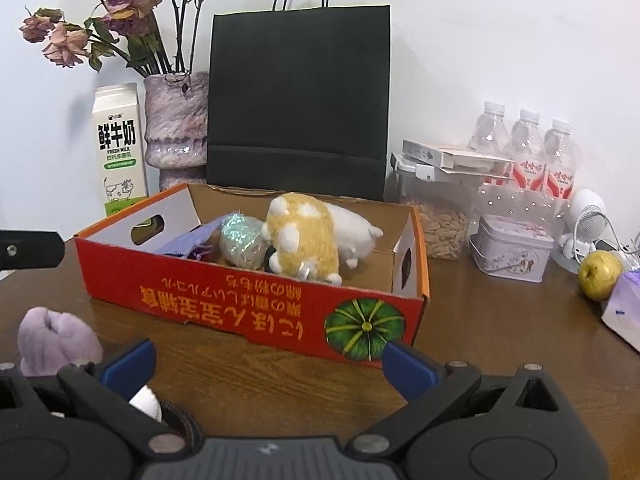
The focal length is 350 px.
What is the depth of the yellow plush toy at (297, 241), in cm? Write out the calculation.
Physical size ≈ 5.2 cm
Edges: (273, 246), (333, 235)
Apparent size = √((333 - 273)² + (246 - 235)²) = 61 px
Distance from the camera = focal length × physical size / apparent size = 350 × 5.2 / 61 = 29.8 cm
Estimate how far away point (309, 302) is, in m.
0.244
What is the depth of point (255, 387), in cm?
23.9
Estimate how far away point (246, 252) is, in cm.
37.5
